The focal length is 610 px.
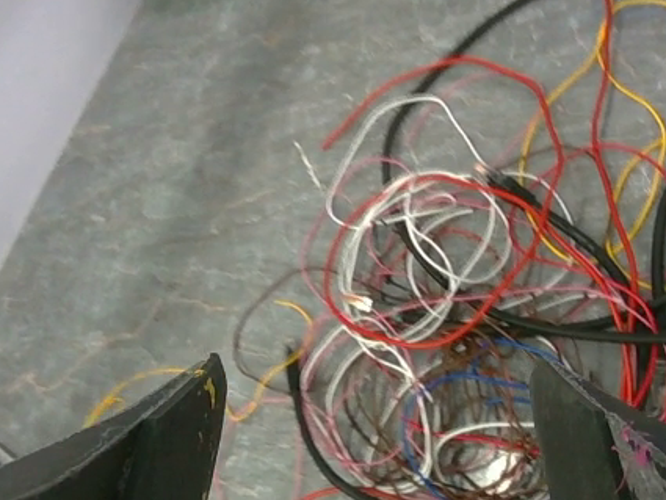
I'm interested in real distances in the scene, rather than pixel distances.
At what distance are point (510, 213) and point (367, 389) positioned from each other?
0.141 meters

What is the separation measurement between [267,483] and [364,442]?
7.7cm

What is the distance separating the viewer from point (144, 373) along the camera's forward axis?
0.501m

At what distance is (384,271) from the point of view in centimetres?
40.9

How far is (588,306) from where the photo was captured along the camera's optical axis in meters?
0.327

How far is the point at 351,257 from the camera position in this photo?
1.359 ft

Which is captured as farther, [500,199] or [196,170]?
[196,170]

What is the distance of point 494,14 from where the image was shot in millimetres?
449

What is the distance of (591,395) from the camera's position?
0.359ft

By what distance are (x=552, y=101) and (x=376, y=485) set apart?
268mm

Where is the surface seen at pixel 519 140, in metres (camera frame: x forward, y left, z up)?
(0.399, -0.123, 0.072)

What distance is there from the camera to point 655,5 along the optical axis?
0.385m

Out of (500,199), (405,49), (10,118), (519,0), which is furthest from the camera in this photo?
(10,118)

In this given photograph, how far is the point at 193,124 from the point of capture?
608 mm

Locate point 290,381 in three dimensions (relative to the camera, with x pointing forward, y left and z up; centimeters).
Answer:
(39.8, 2.7, -8.6)

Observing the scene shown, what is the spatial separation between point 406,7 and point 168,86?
275mm

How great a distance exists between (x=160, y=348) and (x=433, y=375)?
0.822ft

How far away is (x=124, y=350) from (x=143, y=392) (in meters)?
0.051

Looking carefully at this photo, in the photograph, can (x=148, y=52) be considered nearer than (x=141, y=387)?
No

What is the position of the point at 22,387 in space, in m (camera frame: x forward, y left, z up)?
(0.585, 0.288, -0.129)

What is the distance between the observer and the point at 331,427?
383 millimetres

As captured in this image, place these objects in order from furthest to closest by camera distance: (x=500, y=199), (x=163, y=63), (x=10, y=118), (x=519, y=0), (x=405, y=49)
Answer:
1. (x=10, y=118)
2. (x=163, y=63)
3. (x=405, y=49)
4. (x=519, y=0)
5. (x=500, y=199)

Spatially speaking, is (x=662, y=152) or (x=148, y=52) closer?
(x=662, y=152)
